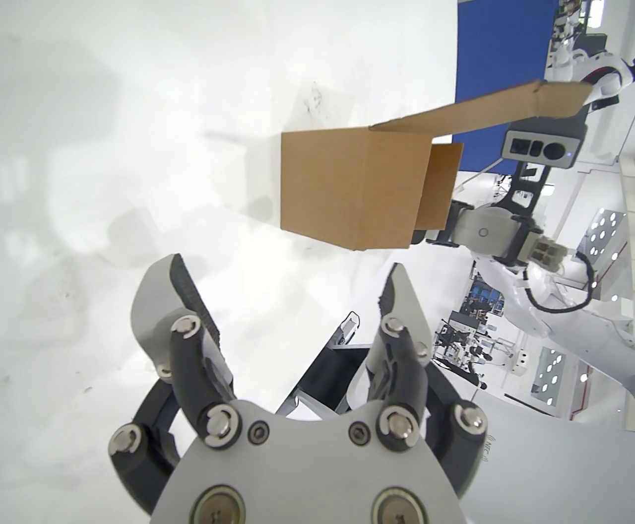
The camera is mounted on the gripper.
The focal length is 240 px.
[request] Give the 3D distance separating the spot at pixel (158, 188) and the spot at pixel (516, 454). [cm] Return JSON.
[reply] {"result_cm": 53.6}
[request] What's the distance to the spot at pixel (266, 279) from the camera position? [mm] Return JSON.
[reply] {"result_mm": 224}
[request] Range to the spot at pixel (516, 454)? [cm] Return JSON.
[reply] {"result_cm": 31.4}
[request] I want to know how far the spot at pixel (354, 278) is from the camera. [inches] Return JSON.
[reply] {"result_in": 14.0}
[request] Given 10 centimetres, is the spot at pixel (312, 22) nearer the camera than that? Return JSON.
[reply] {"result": false}
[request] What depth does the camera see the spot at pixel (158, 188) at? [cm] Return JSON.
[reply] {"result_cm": 13.6}
